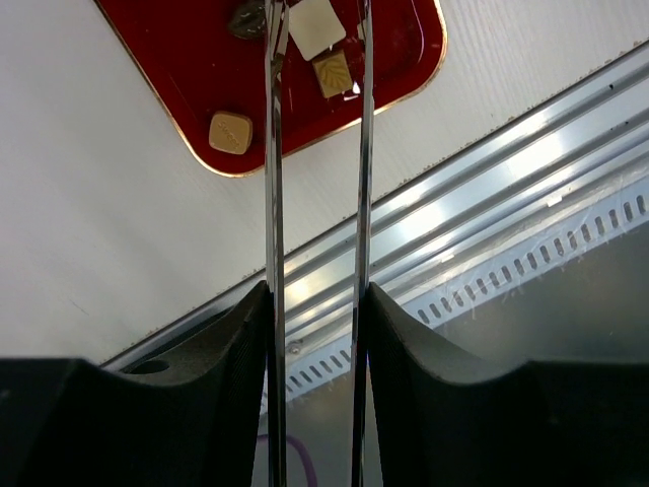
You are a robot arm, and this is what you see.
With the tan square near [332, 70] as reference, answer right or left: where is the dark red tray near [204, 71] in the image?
Left.

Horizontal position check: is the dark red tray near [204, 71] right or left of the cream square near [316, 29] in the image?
Left.

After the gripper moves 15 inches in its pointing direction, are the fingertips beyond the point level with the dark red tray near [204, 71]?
Yes.

